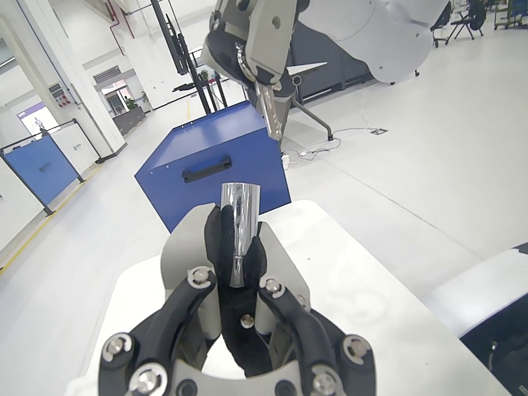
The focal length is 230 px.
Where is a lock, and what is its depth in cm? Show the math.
Location: (240, 233)
Endpoints: (238, 287), (241, 183)
Apparent size = √((241 − 238)² + (287 − 183)²) = 104 px
Physical size ≈ 5.4 cm
Depth = focal length × physical size ÷ apparent size = 230 × 5.4 ÷ 104 = 11.9 cm
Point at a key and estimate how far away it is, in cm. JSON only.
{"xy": [269, 109], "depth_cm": 12.1}
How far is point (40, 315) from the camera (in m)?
1.661
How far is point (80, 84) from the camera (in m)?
4.740
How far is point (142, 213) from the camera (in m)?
2.512
